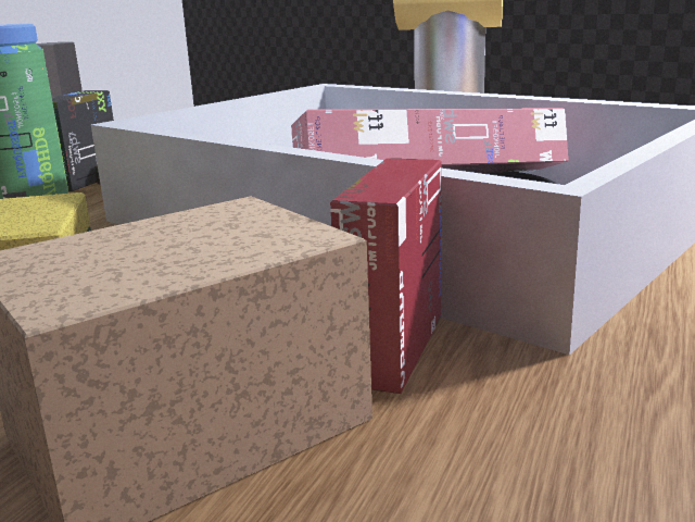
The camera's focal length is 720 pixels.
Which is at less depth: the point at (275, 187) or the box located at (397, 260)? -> The box located at (397, 260)
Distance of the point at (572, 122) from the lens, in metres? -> 0.554m
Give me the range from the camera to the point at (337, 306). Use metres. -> 0.261m
